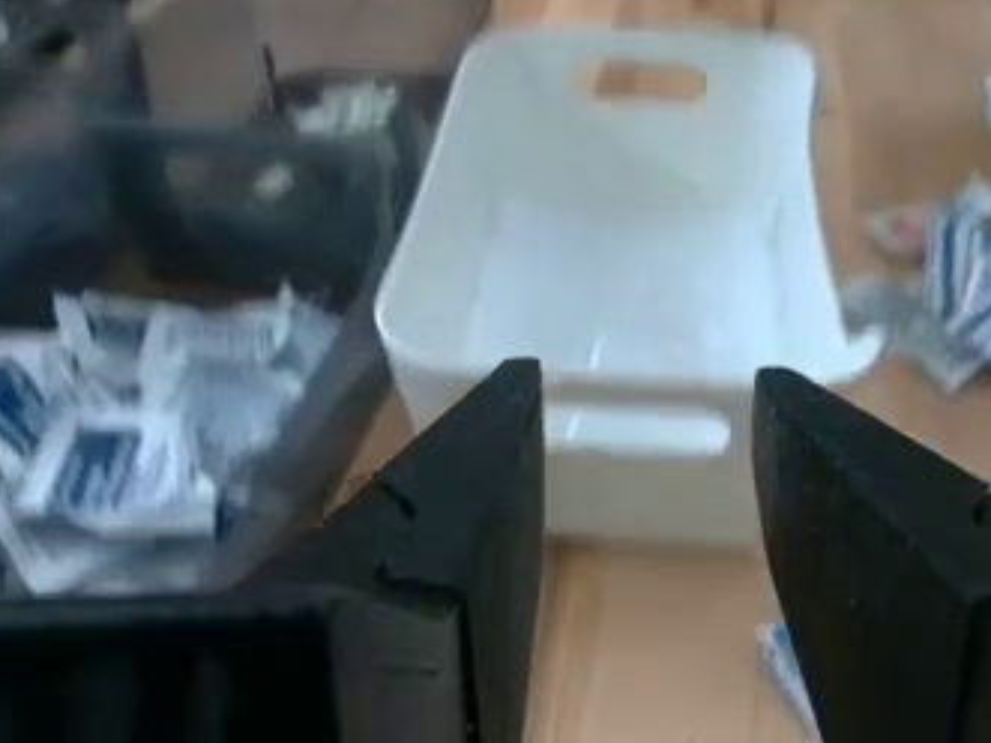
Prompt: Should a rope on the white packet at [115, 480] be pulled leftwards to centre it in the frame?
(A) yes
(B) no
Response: (B)

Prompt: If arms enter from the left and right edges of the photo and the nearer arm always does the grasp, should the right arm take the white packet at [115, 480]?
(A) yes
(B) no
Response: (B)

